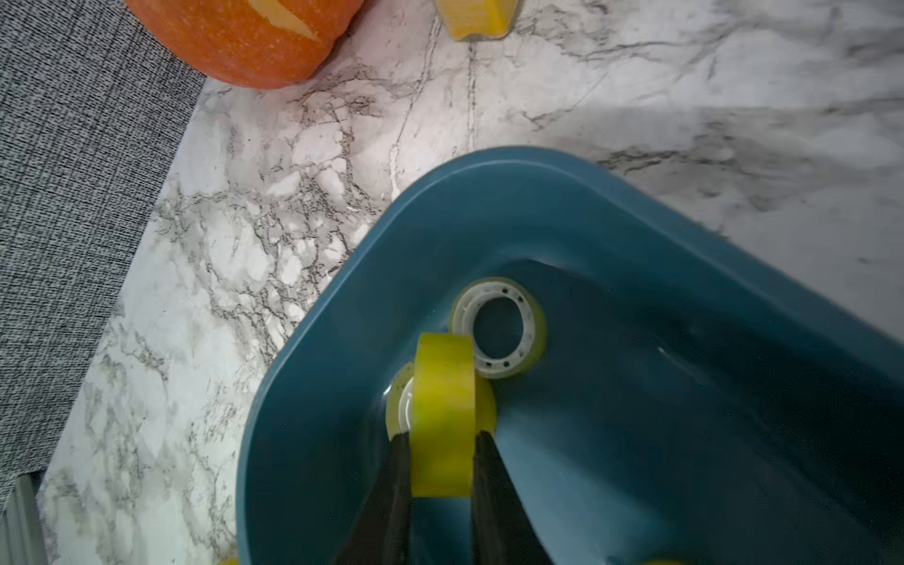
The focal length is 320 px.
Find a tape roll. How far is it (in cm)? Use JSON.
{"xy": [444, 399], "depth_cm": 8.4}
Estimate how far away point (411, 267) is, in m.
0.129
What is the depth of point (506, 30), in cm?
17.8
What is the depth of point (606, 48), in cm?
15.2
